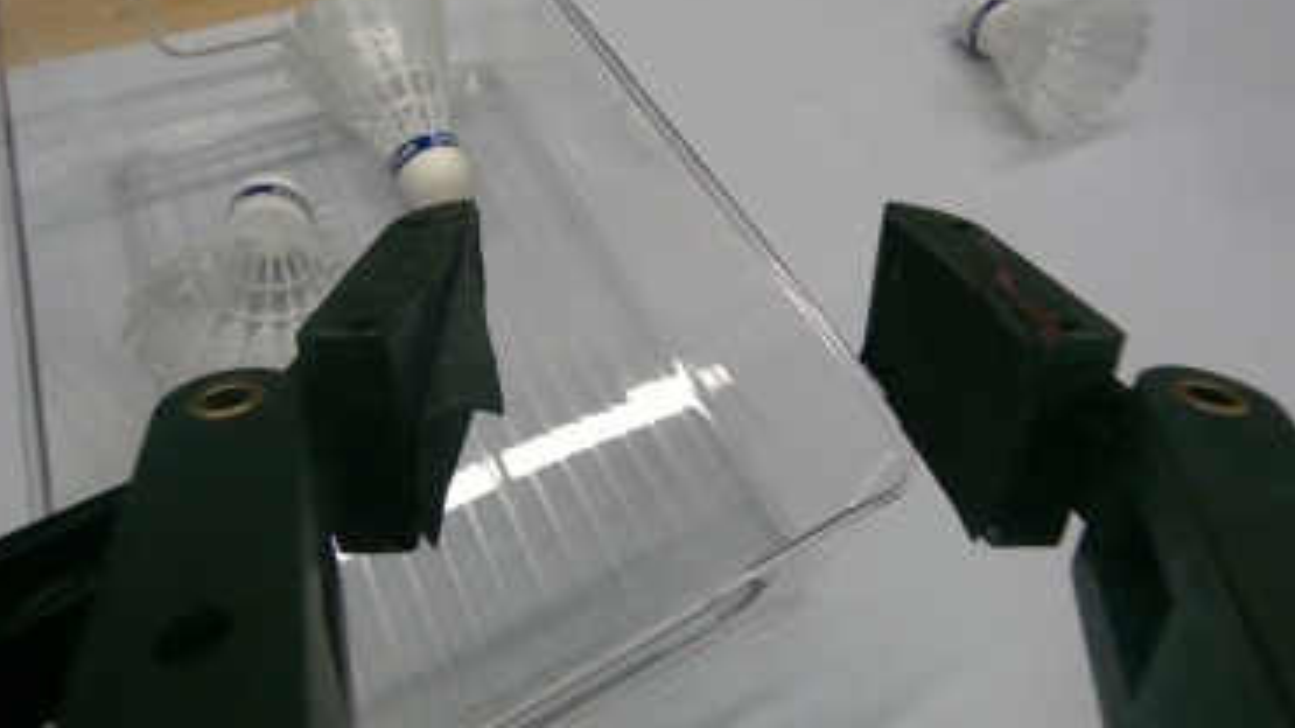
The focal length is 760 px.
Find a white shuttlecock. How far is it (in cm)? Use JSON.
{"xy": [1065, 47], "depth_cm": 32.2}
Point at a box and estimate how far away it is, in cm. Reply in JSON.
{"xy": [694, 446], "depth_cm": 23.9}
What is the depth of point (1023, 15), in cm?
33.8
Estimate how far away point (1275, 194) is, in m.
0.335
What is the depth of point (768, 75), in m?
0.351
